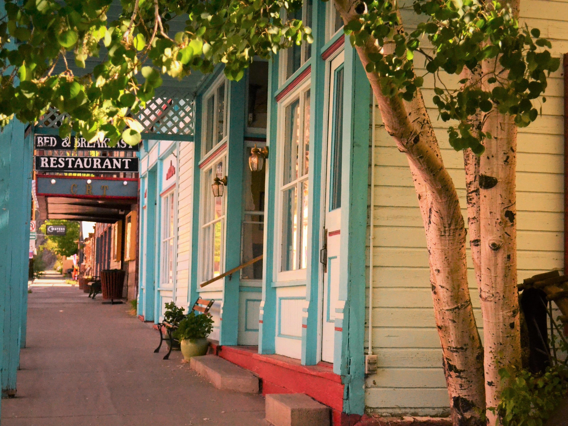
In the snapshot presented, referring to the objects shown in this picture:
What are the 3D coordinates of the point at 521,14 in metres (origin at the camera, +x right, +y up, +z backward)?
(1.80, 1.51, -5.45)

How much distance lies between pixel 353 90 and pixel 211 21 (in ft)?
6.39

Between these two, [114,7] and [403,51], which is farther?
[114,7]

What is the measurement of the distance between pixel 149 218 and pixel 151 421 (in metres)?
10.7

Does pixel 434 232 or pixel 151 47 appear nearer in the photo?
pixel 151 47

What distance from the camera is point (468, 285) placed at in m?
4.32

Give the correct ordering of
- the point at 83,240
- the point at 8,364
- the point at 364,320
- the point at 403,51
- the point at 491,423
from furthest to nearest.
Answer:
the point at 83,240 > the point at 8,364 > the point at 364,320 > the point at 491,423 > the point at 403,51

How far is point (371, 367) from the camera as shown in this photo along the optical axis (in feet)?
16.6

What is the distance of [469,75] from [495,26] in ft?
3.65

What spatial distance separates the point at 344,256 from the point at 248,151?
4.06 m

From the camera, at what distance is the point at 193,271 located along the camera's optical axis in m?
10.5

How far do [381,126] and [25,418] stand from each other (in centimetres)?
363

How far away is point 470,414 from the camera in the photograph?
157 inches

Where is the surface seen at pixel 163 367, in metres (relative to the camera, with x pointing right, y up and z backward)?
(-1.48, -1.90, -8.81)

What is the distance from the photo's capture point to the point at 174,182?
532 inches

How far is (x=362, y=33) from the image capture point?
3129 mm

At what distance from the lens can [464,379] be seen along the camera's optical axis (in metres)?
4.01

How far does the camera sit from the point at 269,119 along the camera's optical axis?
756cm

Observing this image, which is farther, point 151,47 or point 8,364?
point 8,364

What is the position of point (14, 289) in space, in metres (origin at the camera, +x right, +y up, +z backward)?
(-2.79, -0.79, -7.44)

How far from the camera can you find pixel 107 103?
2.36m

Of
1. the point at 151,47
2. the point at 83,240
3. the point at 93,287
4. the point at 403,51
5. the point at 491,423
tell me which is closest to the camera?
the point at 151,47

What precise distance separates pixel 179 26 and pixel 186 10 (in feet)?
14.2
